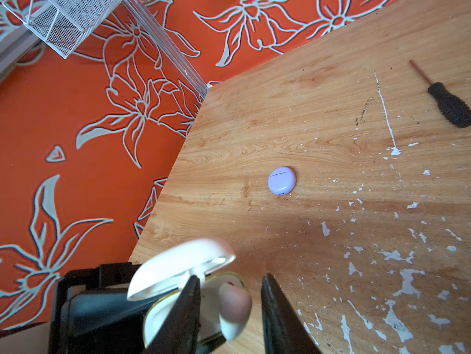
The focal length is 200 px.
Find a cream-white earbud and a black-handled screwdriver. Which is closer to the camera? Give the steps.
Cream-white earbud: at (235, 296), depth ≈ 9.3 cm
Black-handled screwdriver: at (454, 108), depth ≈ 24.9 cm
Depths: 9.3 < 24.9
Answer: cream-white earbud
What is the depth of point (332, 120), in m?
0.367
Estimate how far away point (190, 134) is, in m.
0.695
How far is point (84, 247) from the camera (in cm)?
50.9
